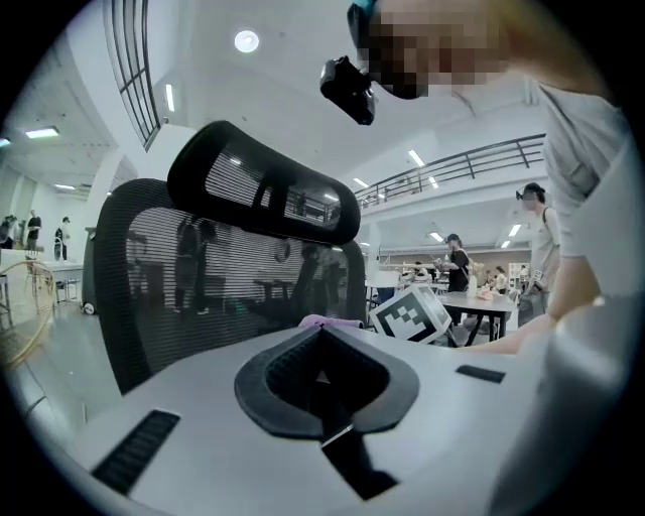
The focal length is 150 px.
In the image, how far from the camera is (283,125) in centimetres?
441.4

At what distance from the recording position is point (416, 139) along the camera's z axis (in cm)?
363.1

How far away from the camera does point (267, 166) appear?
0.22m

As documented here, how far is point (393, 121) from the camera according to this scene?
11.239 feet

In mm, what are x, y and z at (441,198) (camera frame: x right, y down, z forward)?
(2466, -1155, 2540)

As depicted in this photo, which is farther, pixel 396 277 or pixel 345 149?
pixel 345 149

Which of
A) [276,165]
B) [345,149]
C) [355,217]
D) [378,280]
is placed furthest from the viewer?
[345,149]

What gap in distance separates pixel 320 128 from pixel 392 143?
8.246ft

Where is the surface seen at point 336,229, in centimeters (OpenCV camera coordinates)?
(3.1, -5.4, 32.4)

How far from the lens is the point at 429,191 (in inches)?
104.98

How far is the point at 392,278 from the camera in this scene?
204.3cm

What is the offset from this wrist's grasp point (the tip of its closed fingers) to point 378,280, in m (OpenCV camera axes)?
(0.770, 0.312, 1.889)

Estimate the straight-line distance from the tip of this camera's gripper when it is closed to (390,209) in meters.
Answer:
3.98

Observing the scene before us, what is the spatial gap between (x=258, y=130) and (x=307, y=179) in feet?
22.02

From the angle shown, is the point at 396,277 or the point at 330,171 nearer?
the point at 396,277

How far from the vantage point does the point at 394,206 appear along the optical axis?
336.8 cm

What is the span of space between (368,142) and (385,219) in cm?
315.1

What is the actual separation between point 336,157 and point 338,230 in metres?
6.61

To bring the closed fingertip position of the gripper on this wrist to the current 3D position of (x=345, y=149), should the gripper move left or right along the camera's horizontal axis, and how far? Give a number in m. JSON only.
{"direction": "right", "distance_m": 0.887}

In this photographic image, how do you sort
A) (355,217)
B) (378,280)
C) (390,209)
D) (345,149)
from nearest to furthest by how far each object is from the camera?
(355,217) → (378,280) → (390,209) → (345,149)

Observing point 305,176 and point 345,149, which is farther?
point 345,149

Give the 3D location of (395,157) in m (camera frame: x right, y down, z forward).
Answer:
(2.760, -3.618, 4.803)

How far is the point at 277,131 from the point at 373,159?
3.82 metres

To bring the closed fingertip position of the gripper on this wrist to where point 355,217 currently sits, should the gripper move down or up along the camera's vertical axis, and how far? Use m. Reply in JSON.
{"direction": "up", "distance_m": 0.137}

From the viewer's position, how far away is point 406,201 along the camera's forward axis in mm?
3107

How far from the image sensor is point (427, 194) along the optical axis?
106.30 inches

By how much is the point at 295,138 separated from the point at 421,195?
4.97 metres
